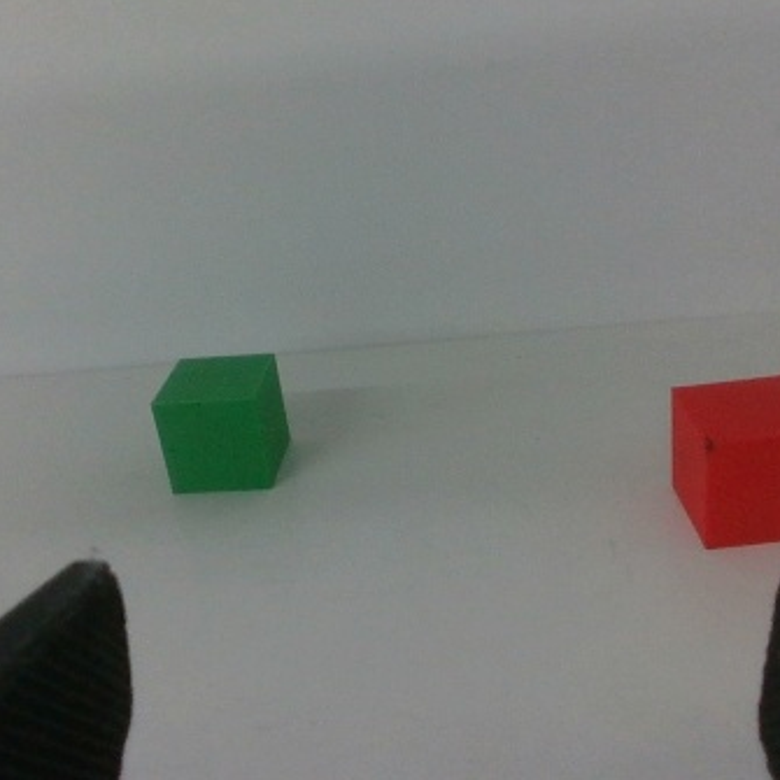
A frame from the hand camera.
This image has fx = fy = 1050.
Which of the green cube at (217, 403) or the red cube at (750, 431) would come nearer the other if slid rightward in the camera's view?
=> the green cube
If sunlight bounced off a mirror at the green cube at (217, 403) and landed on the red cube at (750, 431), which way in the frame would the reflected light travel, left or right?
=> right
